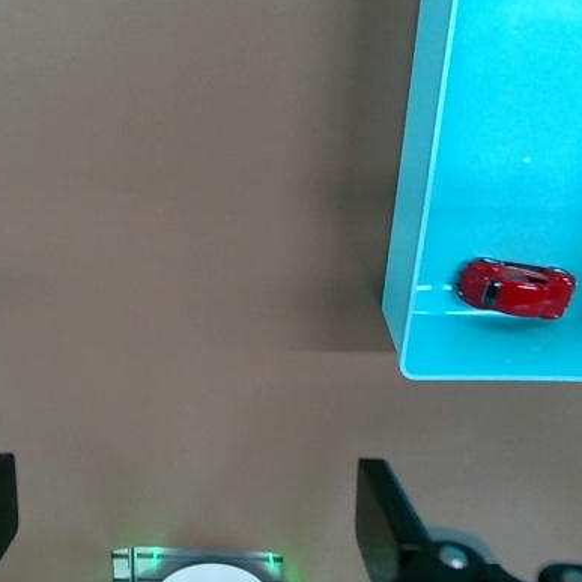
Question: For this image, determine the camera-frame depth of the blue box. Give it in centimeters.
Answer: 44.0

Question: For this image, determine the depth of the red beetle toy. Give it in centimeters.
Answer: 50.6

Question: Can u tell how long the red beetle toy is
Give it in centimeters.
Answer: 9.7

